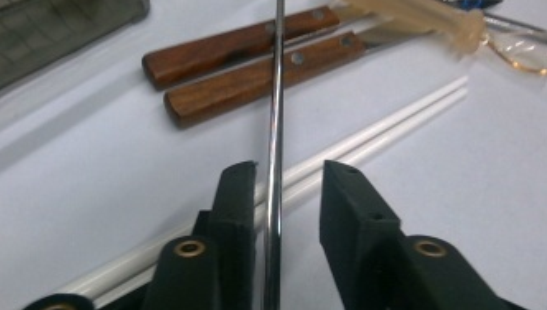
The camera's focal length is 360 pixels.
How far is the thin metal chopstick at (275, 94) from me, looking through this camera?
(1) 157mm
(2) 287mm
(1) 157mm
What's the camera's distance to point (295, 276)?
(1) 69mm
(2) 22mm
(3) 39mm
(4) 122mm
(4) 122mm
Estimate how far the thin metal chopstick at (275, 94) lies from point (335, 266) in the physical scene.
(1) 750mm
(2) 180mm
(3) 367mm
(4) 88mm
(4) 88mm
is the camera less than 95mm away from point (98, 201)
(1) Yes
(2) No
(2) No
What's the camera's distance to point (531, 4)?
(1) 1099mm
(2) 228mm
(3) 500mm
(2) 228mm
Does point (241, 289) lie farther from the camera than point (498, 231)?
(1) No
(2) Yes
(1) No
Is point (335, 266) nearer to the point the photo was taken from than point (224, 132)?
(1) Yes
(2) No
(1) Yes
